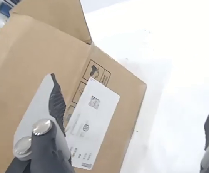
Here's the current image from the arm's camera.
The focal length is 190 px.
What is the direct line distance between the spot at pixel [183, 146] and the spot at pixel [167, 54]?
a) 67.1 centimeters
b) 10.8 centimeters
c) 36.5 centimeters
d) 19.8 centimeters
d

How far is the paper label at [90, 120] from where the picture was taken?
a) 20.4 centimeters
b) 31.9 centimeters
b

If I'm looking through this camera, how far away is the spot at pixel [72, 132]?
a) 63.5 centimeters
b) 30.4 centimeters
b

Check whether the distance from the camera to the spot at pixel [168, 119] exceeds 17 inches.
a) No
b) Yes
a

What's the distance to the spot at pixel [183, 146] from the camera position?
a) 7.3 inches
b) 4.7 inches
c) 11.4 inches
c

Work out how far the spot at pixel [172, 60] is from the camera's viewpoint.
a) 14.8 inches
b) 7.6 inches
a

